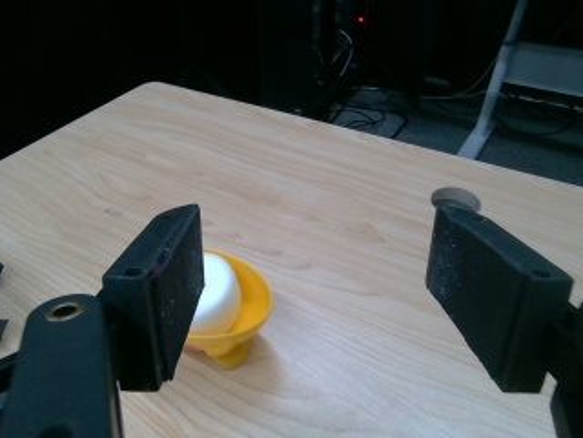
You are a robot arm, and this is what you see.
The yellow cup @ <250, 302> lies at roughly 28.7 cm from the camera.
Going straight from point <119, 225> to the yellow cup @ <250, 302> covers 20.8 cm.
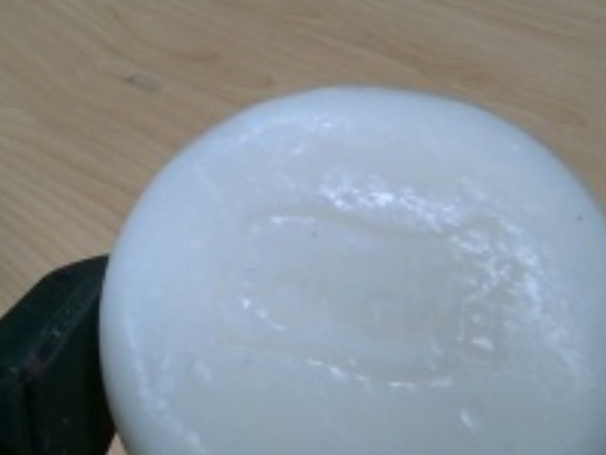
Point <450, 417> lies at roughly 6.8 cm from the camera.
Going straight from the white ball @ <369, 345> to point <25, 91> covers 34.9 cm.
